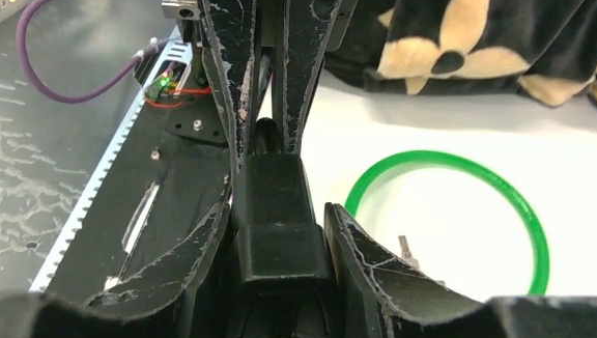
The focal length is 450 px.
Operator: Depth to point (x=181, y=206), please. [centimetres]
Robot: around 41.2 centimetres
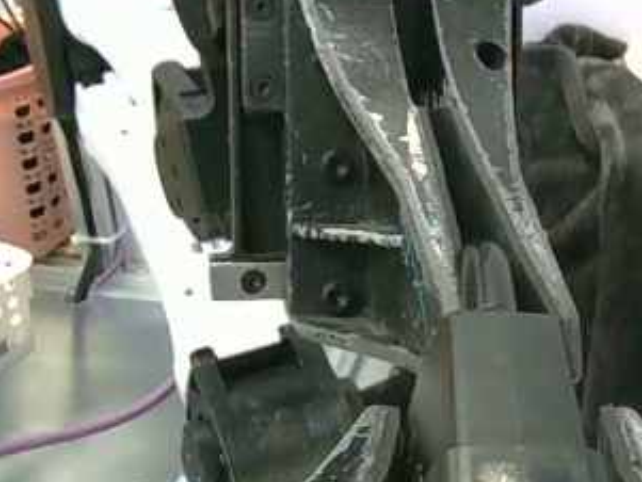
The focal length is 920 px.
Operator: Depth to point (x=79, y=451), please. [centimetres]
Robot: around 66.0 centimetres
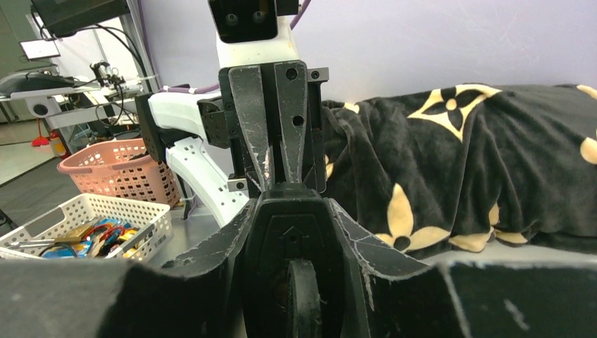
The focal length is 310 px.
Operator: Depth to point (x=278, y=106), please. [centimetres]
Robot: around 20.3 centimetres
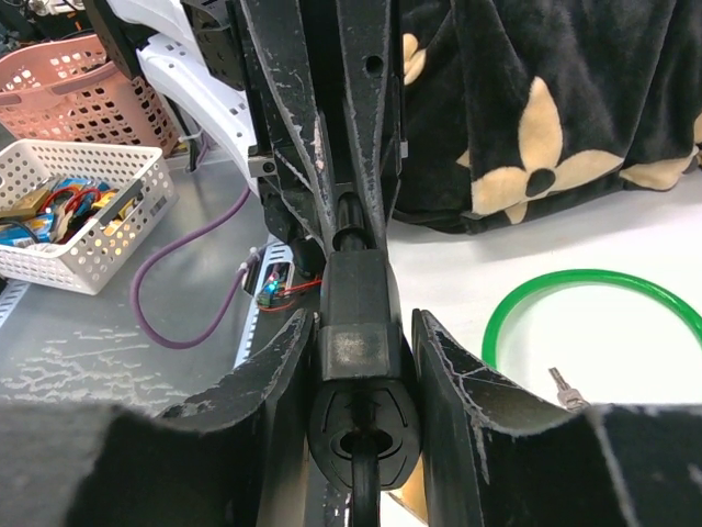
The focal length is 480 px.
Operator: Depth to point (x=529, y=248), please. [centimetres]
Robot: around 49.4 centimetres
